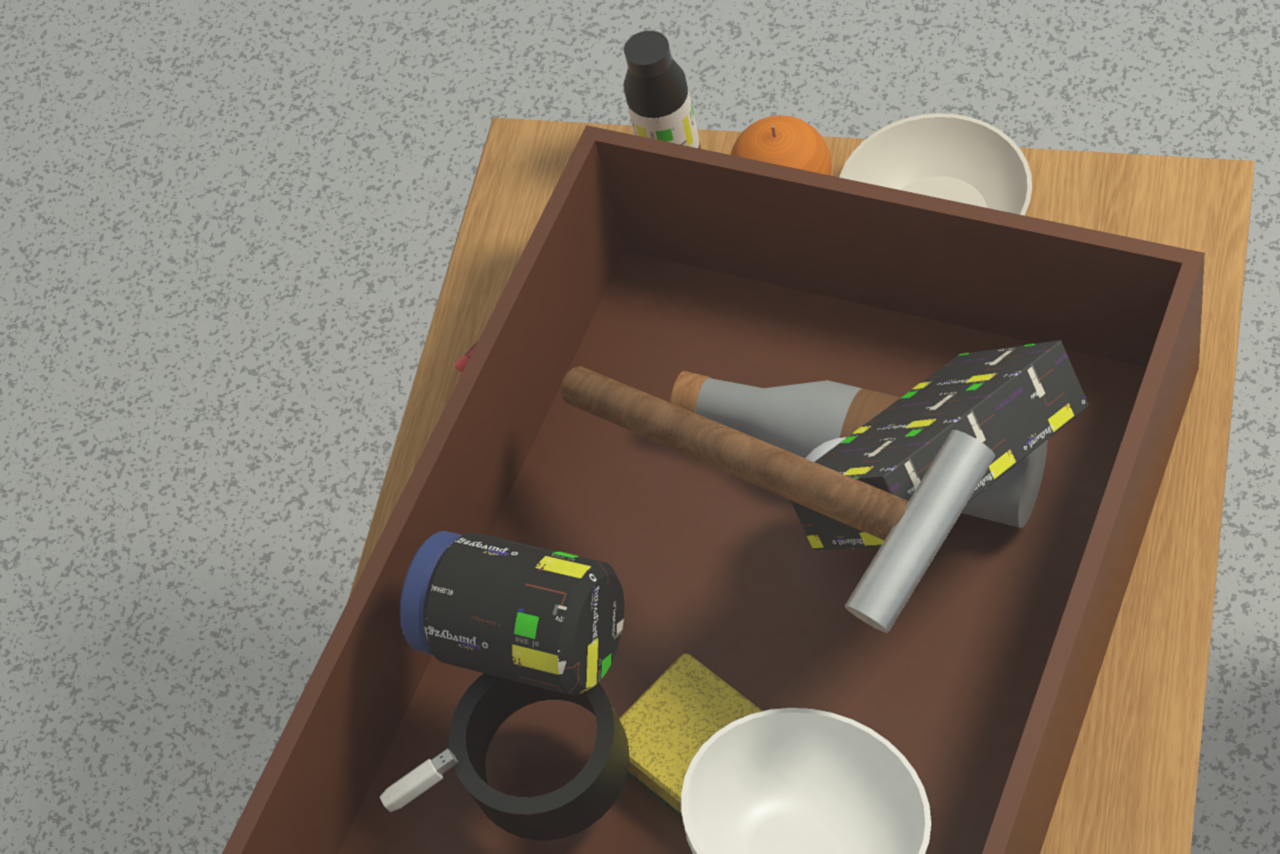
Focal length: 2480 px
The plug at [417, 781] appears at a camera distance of 1.4 m.
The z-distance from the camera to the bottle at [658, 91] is 1.6 m.
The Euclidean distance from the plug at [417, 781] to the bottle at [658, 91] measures 0.5 m.
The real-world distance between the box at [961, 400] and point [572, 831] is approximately 0.3 m.
